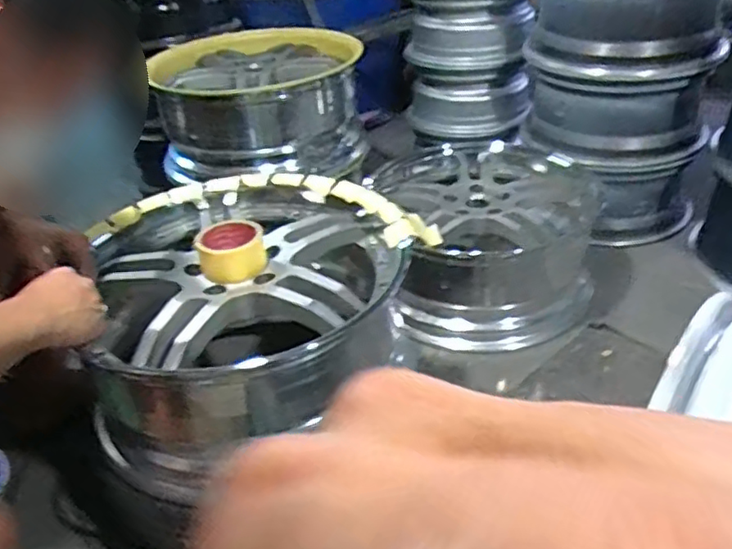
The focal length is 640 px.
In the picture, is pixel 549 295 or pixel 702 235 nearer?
pixel 549 295

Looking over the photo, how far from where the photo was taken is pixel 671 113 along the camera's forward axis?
53.87 inches

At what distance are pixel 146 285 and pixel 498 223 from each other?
650 millimetres

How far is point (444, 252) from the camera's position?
1221mm

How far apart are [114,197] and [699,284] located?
1382 mm

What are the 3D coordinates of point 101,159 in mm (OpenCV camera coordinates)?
(-572, -249, 1392)

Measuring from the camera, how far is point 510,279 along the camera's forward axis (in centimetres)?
122.7

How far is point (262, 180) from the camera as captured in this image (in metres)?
1.102

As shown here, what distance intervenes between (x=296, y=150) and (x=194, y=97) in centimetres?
24.3

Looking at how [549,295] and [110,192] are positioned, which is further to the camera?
[110,192]

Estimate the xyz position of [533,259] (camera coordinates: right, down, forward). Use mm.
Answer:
(317, -29, 1217)

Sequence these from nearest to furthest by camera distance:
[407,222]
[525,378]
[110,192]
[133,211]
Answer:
[407,222] < [133,211] < [525,378] < [110,192]

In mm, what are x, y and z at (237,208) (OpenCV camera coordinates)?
(-221, -114, 1107)

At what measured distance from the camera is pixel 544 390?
1.125 meters

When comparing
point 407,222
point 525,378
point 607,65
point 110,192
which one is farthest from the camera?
point 110,192

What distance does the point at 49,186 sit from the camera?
1.207 metres

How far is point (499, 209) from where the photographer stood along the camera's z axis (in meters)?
1.287

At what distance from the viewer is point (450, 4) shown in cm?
162.3

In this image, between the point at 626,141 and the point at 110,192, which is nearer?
the point at 626,141

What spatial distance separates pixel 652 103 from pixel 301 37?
833 mm

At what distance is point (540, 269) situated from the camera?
1219mm

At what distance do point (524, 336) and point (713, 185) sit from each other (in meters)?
0.579

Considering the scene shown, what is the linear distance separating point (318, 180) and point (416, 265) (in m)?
0.261
